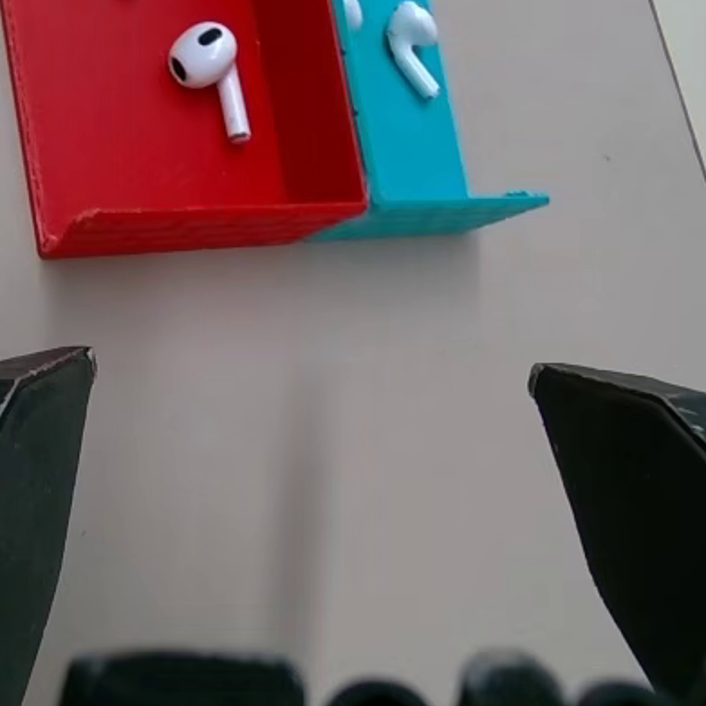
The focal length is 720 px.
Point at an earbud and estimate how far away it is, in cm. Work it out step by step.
Position in the image: (412, 27)
Edge pixels: (411, 0), (414, 87)
Apparent span = sqrt((414 - 411)**2 + (87 - 0)**2) = 87 px
True span ~ 2.7 cm
Depth = focal length * true span / apparent span = 720 * 2.7 / 87 = 22.3 cm
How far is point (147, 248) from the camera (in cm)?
17.2
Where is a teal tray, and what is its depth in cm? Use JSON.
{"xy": [421, 161], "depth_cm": 23.1}
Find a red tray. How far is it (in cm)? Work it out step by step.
Position in the image: (136, 170)
Edge pixels: (16, 90), (337, 41)
Apparent span = sqrt((337 - 16)**2 + (90 - 41)**2) = 325 px
True span ~ 8.0 cm
Depth = focal length * true span / apparent span = 720 * 8.0 / 325 = 17.7 cm
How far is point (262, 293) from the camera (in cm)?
19.7
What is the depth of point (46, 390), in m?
0.08
